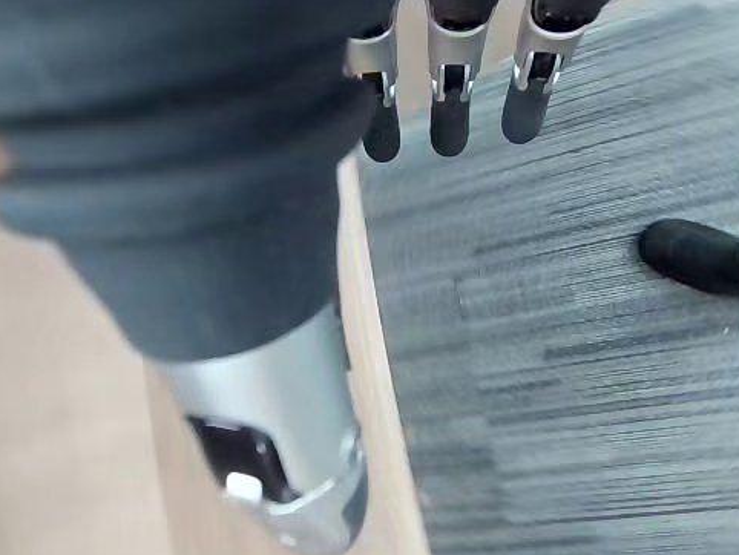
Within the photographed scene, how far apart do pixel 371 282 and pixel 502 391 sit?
0.724 ft

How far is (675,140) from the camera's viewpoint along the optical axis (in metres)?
0.50

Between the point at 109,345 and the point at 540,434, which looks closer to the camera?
the point at 540,434

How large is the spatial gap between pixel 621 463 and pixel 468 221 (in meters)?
0.34

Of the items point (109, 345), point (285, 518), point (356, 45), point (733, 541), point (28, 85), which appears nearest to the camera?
point (28, 85)

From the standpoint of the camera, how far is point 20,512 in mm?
510

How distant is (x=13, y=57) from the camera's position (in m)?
0.04

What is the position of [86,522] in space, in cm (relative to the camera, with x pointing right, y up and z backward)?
(-32.7, -28.3, -57.0)

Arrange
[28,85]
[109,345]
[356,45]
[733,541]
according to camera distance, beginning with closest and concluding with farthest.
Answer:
[28,85] → [356,45] → [733,541] → [109,345]

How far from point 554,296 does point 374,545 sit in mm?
367

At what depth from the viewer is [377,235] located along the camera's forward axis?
644mm

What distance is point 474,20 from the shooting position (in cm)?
13.0

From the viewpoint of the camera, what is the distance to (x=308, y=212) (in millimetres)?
59

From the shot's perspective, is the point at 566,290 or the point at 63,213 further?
the point at 566,290

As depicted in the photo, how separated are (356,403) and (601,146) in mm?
436

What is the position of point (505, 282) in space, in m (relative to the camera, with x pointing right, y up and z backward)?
(0.170, -0.006, -0.574)

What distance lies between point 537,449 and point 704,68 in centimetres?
47.9

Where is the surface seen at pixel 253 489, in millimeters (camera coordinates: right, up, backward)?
(-18, -33, -76)

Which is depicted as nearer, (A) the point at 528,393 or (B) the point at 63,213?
(B) the point at 63,213

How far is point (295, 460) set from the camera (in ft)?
0.23

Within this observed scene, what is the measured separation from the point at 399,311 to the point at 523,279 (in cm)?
16.9

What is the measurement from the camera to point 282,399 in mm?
66

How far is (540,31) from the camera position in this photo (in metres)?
0.12
